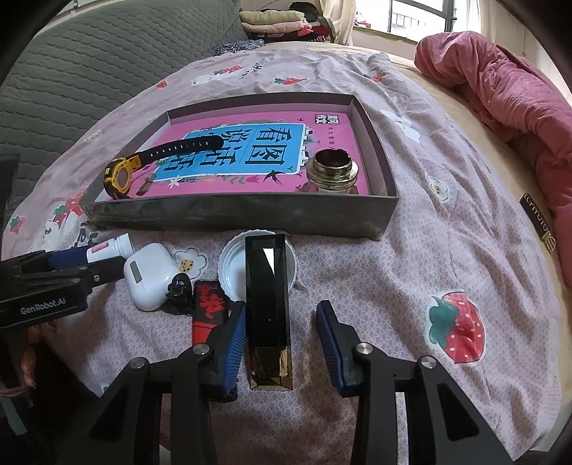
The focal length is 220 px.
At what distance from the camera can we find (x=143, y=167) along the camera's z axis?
0.224 meters

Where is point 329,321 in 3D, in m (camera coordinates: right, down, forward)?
(0.020, 0.032, 0.093)

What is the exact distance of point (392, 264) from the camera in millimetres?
129

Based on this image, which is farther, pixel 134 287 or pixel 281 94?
pixel 281 94

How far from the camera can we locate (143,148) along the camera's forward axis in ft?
0.815

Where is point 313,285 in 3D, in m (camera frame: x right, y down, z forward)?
(0.019, 0.022, 0.138)

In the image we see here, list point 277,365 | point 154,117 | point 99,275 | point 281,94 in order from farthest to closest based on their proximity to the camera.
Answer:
point 154,117 > point 281,94 > point 99,275 > point 277,365

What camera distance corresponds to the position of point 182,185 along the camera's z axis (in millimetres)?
189

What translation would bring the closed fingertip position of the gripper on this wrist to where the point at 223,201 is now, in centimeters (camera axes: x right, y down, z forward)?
(-4.0, -6.8, 0.6)

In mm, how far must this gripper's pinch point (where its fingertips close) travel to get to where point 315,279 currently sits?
28

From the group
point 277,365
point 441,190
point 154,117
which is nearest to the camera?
point 277,365

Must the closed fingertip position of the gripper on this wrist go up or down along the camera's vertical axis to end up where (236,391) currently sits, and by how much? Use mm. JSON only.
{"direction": "down", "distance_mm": 38}

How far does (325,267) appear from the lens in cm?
14.1

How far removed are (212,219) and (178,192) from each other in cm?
6.5

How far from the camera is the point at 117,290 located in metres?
0.140

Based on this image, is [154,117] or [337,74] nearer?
[154,117]

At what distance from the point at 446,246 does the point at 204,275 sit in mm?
185

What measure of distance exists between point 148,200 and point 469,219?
11.26 inches

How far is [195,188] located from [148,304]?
11.0cm

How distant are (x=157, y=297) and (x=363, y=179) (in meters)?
0.183

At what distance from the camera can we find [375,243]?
0.461ft

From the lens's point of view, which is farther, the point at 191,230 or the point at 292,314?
the point at 191,230

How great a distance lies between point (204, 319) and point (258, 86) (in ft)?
1.431

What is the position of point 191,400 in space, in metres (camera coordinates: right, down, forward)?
(-0.027, 0.044, 0.049)

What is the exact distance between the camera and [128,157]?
0.185m

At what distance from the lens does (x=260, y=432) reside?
8.6 cm

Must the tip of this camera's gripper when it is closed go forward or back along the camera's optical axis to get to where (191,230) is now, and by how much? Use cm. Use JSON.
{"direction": "forward", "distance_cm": 4.0}
